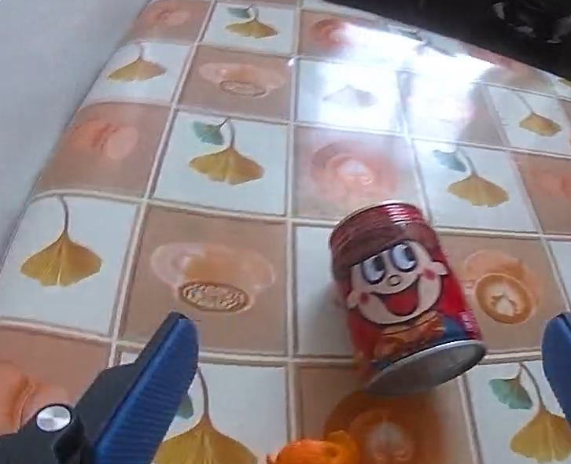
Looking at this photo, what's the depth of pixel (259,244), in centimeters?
Estimated at 30.5 cm.

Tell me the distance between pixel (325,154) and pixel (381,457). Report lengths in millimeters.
My estimate is 221 mm.

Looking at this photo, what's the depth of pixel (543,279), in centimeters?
31.0 cm from the camera.

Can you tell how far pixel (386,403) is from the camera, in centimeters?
I'd estimate 25.0 cm.

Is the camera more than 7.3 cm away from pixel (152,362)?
yes

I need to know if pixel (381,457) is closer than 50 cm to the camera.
yes

